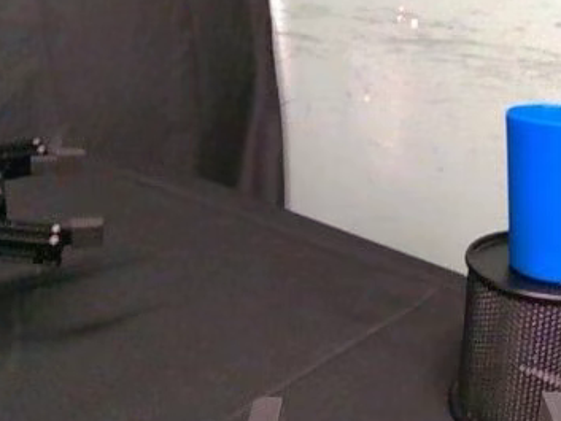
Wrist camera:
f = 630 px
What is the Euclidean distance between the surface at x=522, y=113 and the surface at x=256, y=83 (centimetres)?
Straight line: 77.0 centimetres.

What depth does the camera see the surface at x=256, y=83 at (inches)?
It's 41.3 inches away.

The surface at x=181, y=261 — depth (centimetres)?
57.6 centimetres.

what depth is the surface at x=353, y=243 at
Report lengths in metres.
Maybe 0.597 metres.

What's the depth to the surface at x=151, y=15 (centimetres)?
Roughly 91.7 centimetres.

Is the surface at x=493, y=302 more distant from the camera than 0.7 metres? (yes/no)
No.

